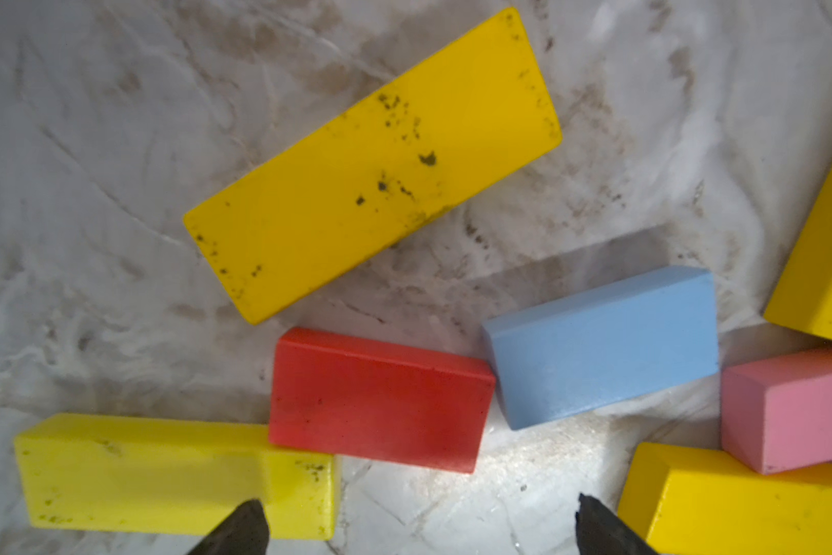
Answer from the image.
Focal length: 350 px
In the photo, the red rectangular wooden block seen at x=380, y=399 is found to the left of the gripper.
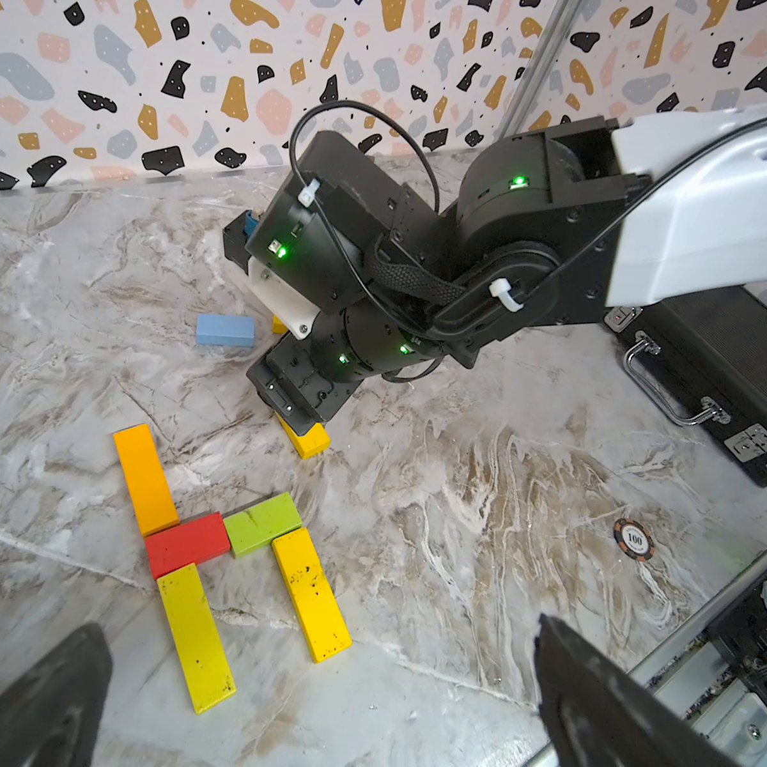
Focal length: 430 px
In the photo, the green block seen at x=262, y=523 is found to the left of the gripper.
